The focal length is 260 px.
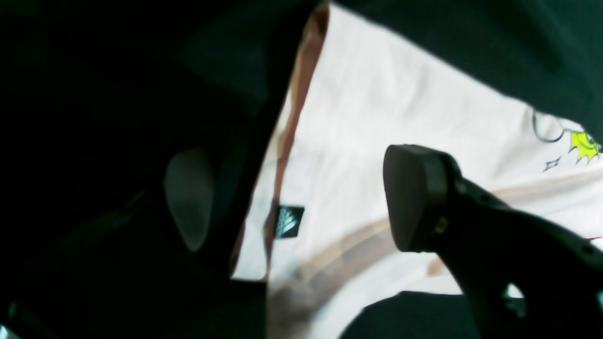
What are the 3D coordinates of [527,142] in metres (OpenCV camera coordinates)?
(0.180, -0.024, 0.207)

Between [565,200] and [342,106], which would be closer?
[342,106]

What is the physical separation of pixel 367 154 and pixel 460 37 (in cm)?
10.6

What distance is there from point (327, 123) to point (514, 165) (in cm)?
16.7

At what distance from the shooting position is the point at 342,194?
0.166m

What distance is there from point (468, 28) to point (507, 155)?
0.103 m

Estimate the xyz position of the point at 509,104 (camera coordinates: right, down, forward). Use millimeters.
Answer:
(159, -53, 198)

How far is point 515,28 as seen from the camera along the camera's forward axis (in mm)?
189

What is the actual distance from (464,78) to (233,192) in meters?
0.178

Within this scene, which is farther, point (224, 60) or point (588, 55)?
point (588, 55)

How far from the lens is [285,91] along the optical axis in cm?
14.5

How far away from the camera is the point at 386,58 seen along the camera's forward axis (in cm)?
16.2

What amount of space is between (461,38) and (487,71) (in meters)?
0.035

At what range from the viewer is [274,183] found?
151 millimetres

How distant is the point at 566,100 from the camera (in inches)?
8.82

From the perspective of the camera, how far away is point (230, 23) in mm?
131

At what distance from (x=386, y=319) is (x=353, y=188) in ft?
0.368

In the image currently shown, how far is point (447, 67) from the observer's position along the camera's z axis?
0.178 m

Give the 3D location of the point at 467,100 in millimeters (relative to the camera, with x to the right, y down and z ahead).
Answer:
(117, -53, 186)

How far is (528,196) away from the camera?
8.34 inches

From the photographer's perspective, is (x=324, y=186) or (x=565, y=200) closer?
(x=324, y=186)
